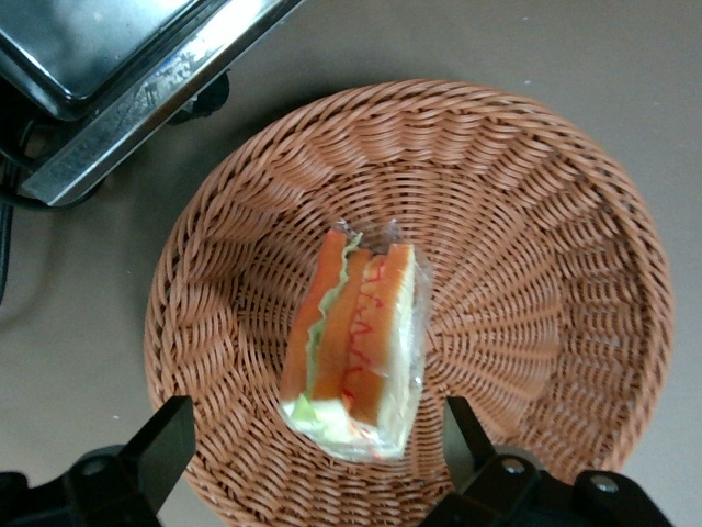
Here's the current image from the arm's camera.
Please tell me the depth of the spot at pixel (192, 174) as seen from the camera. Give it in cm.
25.6 centimeters, roughly.
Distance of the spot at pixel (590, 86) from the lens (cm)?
Roughly 26.6 centimeters.
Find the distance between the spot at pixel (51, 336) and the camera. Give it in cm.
Close to 26.8 centimeters.
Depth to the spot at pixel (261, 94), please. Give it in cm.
Roughly 25.0 centimeters from the viewpoint.
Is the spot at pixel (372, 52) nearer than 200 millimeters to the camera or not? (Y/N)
N
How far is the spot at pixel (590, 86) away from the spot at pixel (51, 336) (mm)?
I get 376 millimeters.
